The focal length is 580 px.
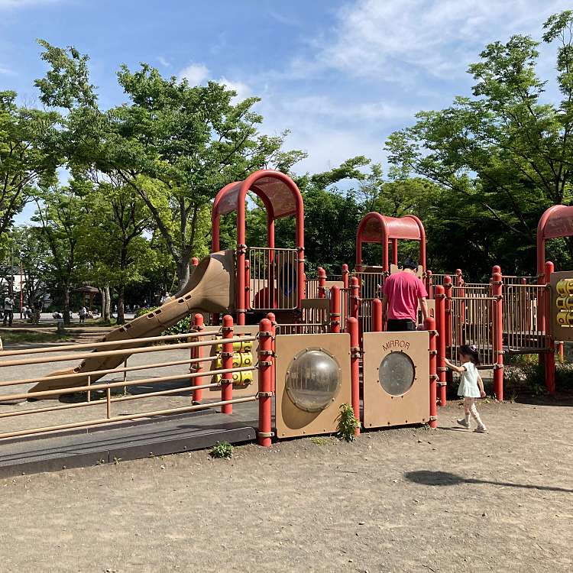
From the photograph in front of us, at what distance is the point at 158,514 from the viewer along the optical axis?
466 cm

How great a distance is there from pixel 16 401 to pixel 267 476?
764cm

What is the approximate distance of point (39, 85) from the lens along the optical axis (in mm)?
21125

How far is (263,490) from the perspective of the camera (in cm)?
535

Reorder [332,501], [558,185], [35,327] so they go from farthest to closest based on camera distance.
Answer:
[35,327], [558,185], [332,501]

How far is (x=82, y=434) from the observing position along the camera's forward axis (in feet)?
22.3

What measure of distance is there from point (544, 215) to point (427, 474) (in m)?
8.68

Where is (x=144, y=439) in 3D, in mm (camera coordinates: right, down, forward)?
(-1570, 1688, 6402)

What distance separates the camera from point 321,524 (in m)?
4.47

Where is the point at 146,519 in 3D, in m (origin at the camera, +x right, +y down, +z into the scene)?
(-1.09, 1.82, 4.54)

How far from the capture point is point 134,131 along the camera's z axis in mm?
21562

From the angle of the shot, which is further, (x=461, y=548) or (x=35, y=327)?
(x=35, y=327)

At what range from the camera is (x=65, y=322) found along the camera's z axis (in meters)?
32.7

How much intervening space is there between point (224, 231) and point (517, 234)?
1494cm

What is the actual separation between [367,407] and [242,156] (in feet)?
63.6

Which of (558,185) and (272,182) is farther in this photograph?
(558,185)

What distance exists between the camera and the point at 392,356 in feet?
25.2

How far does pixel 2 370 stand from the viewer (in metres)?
16.1

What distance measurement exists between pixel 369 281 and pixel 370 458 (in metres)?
10.2

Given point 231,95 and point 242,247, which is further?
point 231,95

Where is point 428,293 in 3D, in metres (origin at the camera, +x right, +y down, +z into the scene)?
(3.73, 0.19, 15.23)

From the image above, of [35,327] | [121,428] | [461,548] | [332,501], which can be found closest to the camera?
[461,548]

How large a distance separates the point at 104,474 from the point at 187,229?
27424mm
